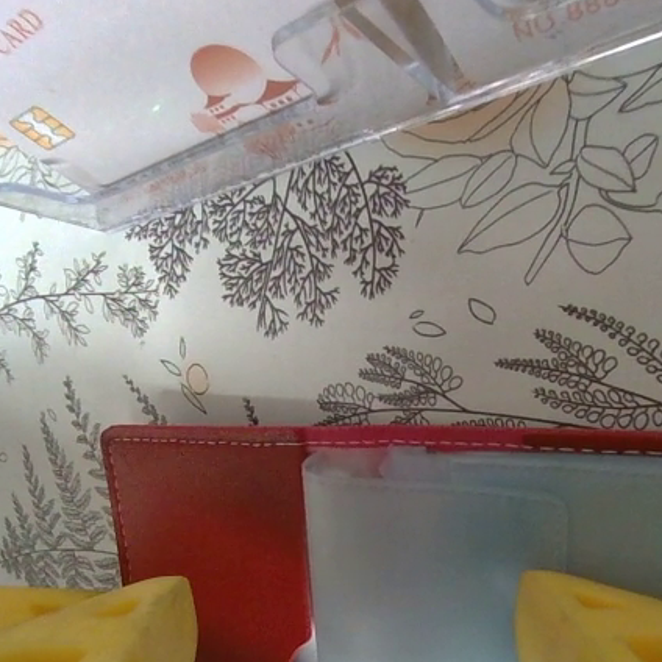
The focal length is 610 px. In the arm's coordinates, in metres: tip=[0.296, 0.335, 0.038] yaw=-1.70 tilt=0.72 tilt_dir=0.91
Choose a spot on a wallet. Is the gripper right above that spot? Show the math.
Wallet: at (380, 540)
Spot straight below the gripper: (395, 576)
Error right in the image: about -0.003 m
Error up in the image: about 0.006 m
Image right, in the arm's axes = (cos(yaw), sin(yaw)) = (cos(-1.70), sin(-1.70)) = (-0.129, -0.992)
Image up, in the arm's axes = (-sin(yaw), cos(yaw)) = (0.992, -0.129)
Move = error right * image right + error up * image up = -0.003 * (-0.129, -0.992) + 0.006 * (0.992, -0.129) = (0.006, 0.002) m
New position = tip + move = (0.296, 0.335) + (0.006, 0.002) = (0.302, 0.337) m
Length of the move = sqrt(0.006^2 + 0.002^2) = 0.006 m
Lined up (within 0.02 m)? 0.006 < 0.02, so yes
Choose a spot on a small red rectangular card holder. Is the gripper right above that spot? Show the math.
Small red rectangular card holder: at (206, 498)
Spot straight below the gripper: (395, 576)
Error right in the image: about -0.047 m
Error up in the image: about 0.005 m
Image right, in the arm's axes = (cos(yaw), sin(yaw)) = (cos(-1.70), sin(-1.70)) = (-0.129, -0.992)
Image up, in the arm's axes = (-sin(yaw), cos(yaw)) = (0.992, -0.129)
Move = error right * image right + error up * image up = -0.047 * (-0.129, -0.992) + 0.005 * (0.992, -0.129) = (0.011, 0.046) m
New position = tip + move = (0.296, 0.335) + (0.011, 0.046) = (0.307, 0.381) m
Length of the move = sqrt(0.011^2 + 0.046^2) = 0.047 m
Lined up (within 0.02 m)? 0.047 >= 0.02, so no
